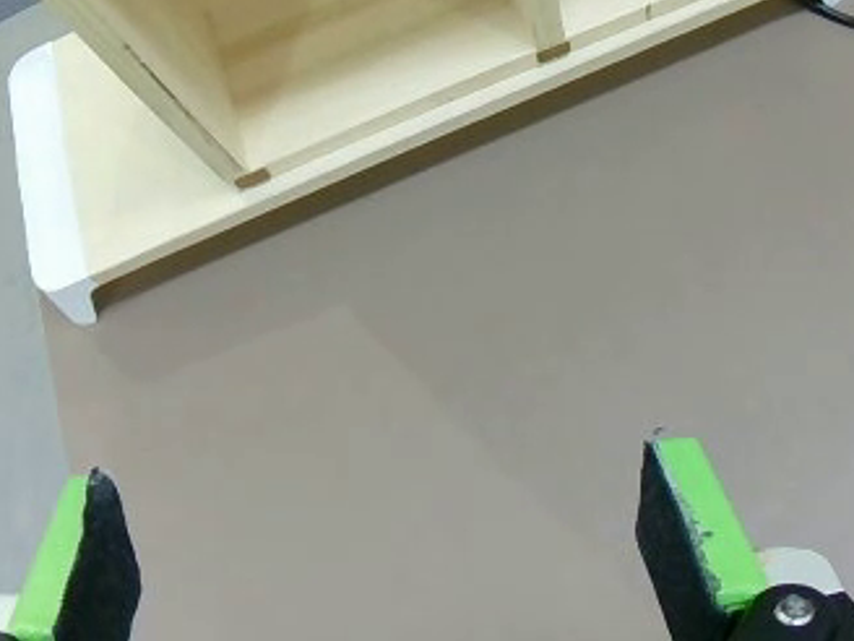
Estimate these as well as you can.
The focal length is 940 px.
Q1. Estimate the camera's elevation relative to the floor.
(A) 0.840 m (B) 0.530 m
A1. (B) 0.530 m

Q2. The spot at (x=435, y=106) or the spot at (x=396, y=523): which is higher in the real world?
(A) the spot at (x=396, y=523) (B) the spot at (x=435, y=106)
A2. (B) the spot at (x=435, y=106)

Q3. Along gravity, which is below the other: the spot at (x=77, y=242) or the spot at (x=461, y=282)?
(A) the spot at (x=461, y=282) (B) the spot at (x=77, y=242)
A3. (A) the spot at (x=461, y=282)

